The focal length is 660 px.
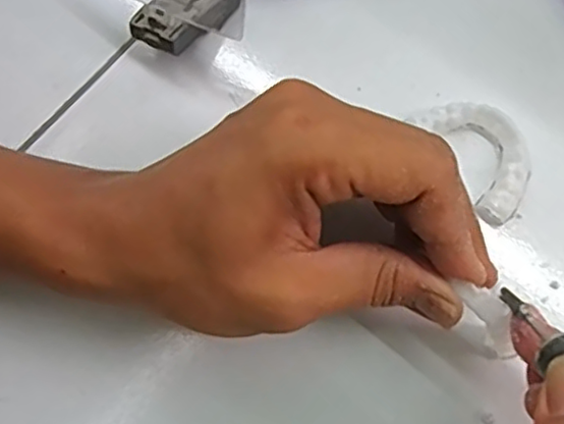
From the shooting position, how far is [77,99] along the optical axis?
1.063 feet

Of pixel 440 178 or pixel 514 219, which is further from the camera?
pixel 514 219

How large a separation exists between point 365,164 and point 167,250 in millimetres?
71

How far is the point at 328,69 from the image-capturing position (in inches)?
12.27

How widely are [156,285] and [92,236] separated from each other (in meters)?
0.030

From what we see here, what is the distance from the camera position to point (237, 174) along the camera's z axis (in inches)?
8.30

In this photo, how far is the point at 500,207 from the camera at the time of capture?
27.2 cm

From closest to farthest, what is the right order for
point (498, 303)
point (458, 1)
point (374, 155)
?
1. point (374, 155)
2. point (498, 303)
3. point (458, 1)

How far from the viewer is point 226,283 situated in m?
0.220

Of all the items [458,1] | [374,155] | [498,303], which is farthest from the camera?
[458,1]

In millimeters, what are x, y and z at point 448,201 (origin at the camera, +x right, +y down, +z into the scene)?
(54, -4, 211)

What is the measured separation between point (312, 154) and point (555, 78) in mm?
152

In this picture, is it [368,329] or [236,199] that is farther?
[368,329]

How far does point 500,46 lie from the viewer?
0.300m

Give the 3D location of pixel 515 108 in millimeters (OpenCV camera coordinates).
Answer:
(107, -47, 291)

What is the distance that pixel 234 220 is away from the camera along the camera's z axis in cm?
21.3

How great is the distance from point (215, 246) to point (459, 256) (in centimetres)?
8.2

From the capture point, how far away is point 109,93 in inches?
12.66

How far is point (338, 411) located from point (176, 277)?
3.54 inches

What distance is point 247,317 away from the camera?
0.226m

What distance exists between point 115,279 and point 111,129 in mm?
105

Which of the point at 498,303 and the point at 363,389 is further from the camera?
the point at 363,389

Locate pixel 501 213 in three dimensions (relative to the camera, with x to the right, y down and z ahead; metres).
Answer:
(0.093, 0.001, 0.272)
